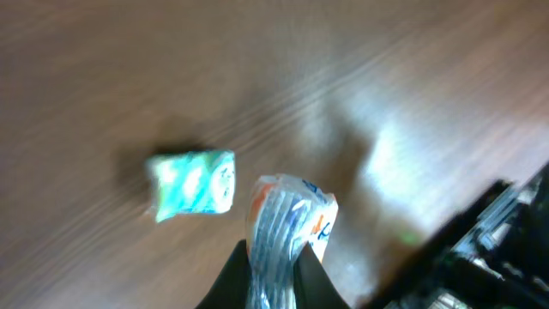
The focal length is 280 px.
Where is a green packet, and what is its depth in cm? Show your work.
Pixel: (191, 175)
Edge pixels: (153, 188), (234, 182)
Apparent span = sqrt((234 - 153)**2 + (188 - 182)**2) = 81 px
True span ~ 7.1 cm
Depth = focal length * true span / apparent span = 280 * 7.1 / 81 = 24.5 cm
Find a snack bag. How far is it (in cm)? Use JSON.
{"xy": [292, 214], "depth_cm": 8.1}
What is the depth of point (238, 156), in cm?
29.1
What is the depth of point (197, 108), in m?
0.265
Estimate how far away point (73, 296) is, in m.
0.251
